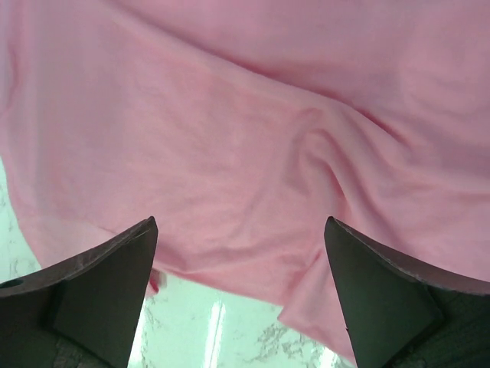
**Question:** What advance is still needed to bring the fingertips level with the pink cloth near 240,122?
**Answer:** roughly 13.2 cm

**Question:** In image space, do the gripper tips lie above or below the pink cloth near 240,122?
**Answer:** below

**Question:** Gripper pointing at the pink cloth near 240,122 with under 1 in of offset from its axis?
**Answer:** nope

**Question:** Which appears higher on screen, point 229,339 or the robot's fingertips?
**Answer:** the robot's fingertips

